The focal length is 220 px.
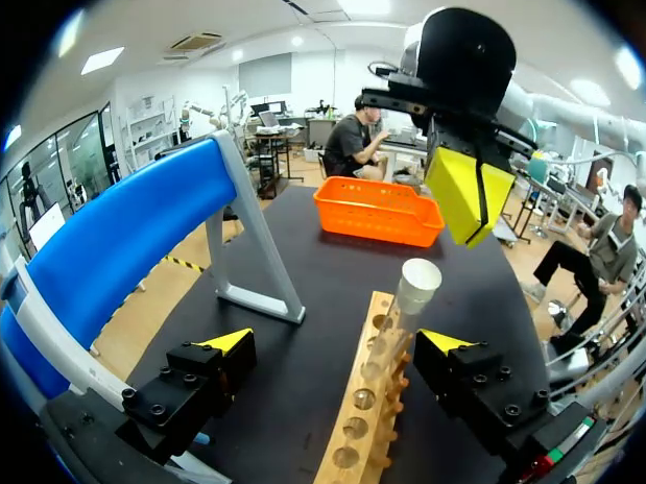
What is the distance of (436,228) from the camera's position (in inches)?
16.74

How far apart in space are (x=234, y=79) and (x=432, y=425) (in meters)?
6.993

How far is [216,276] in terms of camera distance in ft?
1.085

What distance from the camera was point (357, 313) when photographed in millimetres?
338

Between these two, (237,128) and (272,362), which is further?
(237,128)

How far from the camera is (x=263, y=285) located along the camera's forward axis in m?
0.389

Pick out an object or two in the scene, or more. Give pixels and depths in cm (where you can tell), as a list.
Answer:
- yellow wedge (468, 194)
- tube (408, 305): 10.9 cm

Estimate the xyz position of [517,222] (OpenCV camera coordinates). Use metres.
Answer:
(2.131, -0.246, 1.745)

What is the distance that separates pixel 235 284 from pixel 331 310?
187mm

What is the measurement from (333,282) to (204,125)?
546.2 cm

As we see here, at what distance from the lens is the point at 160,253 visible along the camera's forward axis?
13.4 centimetres

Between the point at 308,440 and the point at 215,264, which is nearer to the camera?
the point at 308,440

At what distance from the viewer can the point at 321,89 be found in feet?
14.246

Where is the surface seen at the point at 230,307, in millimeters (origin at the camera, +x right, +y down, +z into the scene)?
(-160, 110, 346)

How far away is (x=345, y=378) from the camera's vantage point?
0.823ft

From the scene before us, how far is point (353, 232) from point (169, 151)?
3070mm

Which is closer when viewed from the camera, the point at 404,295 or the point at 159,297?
the point at 404,295

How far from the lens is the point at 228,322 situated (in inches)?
12.58
